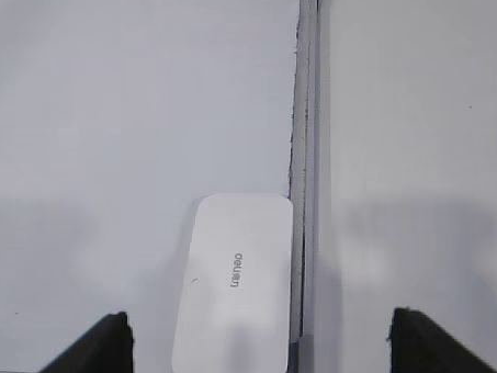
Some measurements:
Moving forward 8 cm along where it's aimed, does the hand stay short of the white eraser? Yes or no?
yes
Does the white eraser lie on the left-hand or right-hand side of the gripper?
left
